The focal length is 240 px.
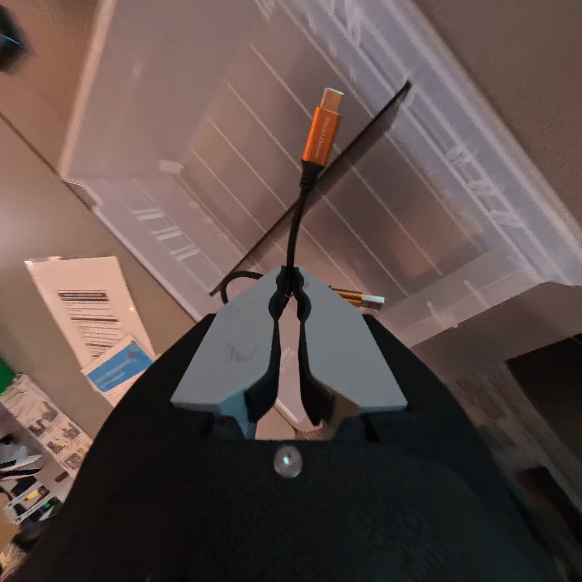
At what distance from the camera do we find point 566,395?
286 mm

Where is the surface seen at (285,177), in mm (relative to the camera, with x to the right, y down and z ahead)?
(-5, -109, 235)

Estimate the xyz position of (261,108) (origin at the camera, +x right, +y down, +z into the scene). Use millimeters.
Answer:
(-26, -164, 219)

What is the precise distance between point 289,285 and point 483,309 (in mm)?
151

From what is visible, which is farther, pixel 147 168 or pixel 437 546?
pixel 147 168

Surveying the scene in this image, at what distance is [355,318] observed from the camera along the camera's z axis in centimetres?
9.4

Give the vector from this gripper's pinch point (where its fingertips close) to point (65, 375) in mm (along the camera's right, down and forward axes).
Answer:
(-496, 200, 383)

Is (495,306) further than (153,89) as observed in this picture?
Yes

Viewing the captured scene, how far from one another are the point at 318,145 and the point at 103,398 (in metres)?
0.655

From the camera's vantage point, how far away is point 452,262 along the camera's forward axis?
220 mm

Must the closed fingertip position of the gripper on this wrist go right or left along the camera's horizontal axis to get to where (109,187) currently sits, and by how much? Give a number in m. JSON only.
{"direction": "left", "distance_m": 0.156}

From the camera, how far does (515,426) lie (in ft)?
3.612

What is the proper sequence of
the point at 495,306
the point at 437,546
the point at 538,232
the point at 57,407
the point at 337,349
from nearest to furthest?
the point at 437,546
the point at 337,349
the point at 538,232
the point at 495,306
the point at 57,407

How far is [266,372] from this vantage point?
74 millimetres

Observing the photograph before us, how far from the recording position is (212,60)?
0.208m

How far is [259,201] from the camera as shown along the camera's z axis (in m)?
0.252

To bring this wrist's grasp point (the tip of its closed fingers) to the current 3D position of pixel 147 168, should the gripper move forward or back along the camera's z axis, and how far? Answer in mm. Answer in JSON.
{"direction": "forward", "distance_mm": 85}

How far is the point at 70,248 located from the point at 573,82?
0.565 meters

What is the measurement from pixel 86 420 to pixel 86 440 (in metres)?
0.095

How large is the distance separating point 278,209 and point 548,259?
0.205 m

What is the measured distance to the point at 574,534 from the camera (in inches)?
45.00

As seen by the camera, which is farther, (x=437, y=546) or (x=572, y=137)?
(x=572, y=137)

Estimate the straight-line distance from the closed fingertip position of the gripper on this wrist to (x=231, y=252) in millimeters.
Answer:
139

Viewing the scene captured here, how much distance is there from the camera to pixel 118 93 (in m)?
0.169

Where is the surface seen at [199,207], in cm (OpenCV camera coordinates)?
(-10.3, -9.4, 27.6)

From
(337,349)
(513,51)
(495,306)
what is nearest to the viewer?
(337,349)

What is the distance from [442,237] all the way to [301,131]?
0.156 meters
